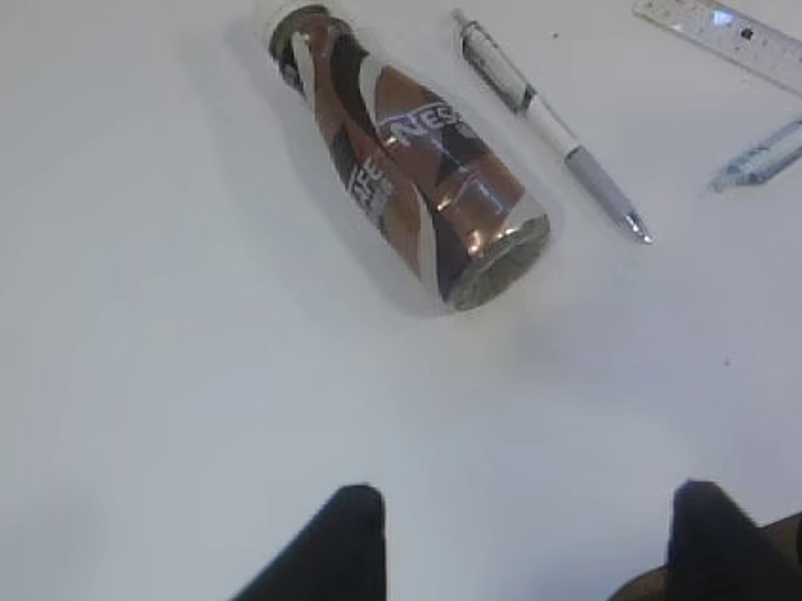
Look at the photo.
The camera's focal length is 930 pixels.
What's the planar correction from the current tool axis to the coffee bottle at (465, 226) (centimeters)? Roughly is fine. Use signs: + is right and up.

(-2, -3)

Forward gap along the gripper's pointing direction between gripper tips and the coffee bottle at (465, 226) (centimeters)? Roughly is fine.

25

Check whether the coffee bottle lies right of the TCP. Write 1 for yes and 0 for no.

0

